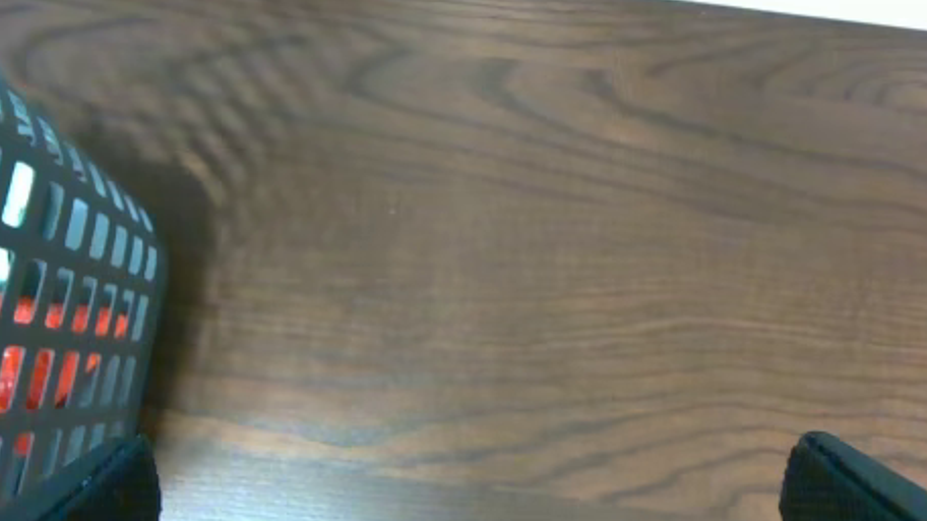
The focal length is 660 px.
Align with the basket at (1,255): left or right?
left
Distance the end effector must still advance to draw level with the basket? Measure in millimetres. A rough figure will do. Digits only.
154
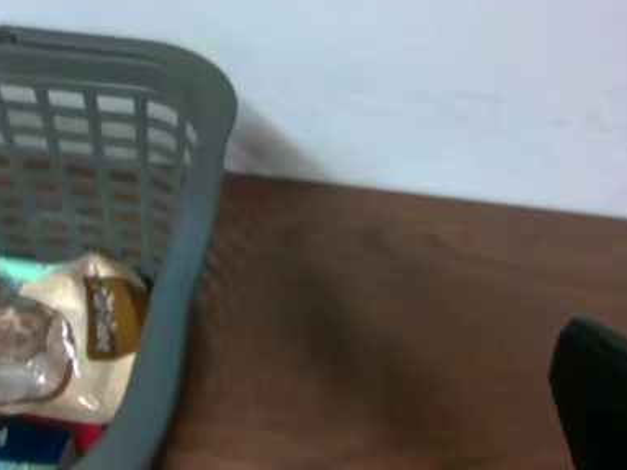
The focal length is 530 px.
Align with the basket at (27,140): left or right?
left
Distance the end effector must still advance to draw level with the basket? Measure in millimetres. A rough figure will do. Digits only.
317
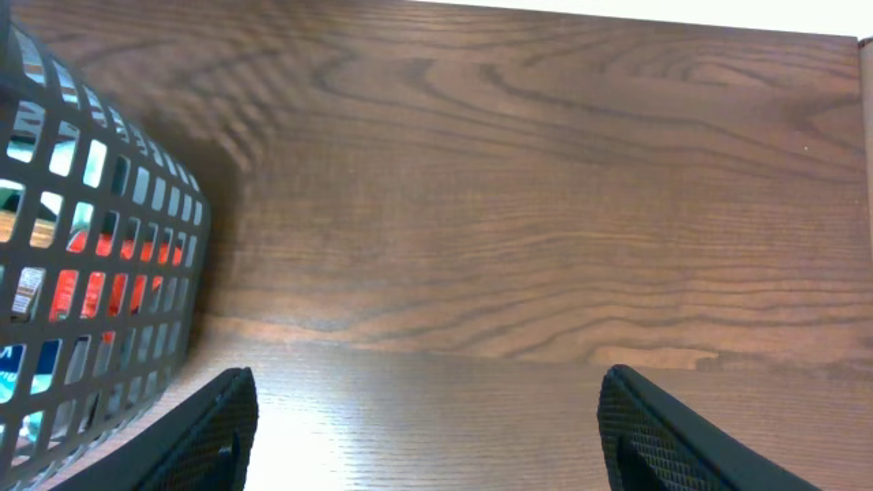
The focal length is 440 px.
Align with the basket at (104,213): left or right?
left
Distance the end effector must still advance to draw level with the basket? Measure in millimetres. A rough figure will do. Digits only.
168
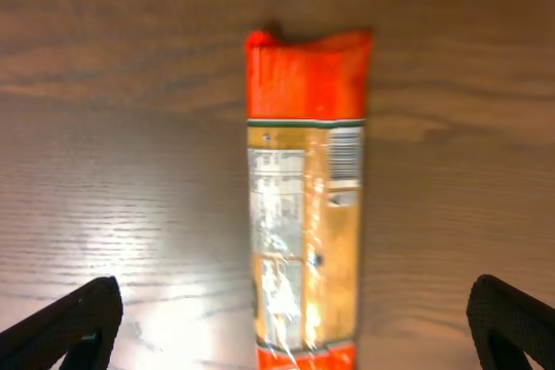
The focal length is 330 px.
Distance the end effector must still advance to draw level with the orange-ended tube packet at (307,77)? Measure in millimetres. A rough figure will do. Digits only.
164
